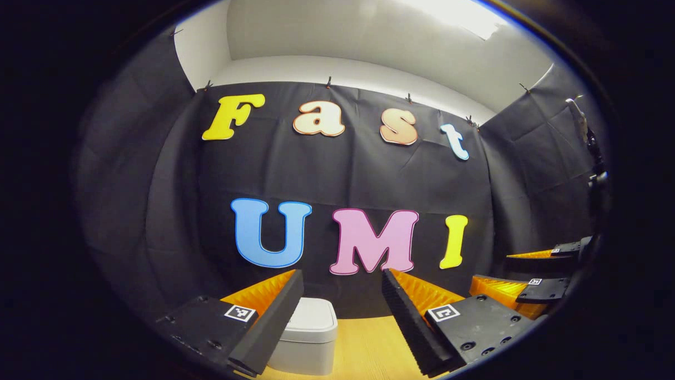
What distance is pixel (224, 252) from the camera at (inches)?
24.1 in

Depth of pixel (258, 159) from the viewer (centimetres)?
69.3 cm

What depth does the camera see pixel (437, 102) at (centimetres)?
94.6 cm

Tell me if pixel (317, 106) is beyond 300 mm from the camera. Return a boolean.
true

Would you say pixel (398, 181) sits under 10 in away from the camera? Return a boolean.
false

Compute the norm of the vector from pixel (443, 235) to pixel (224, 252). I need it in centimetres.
97.6 cm

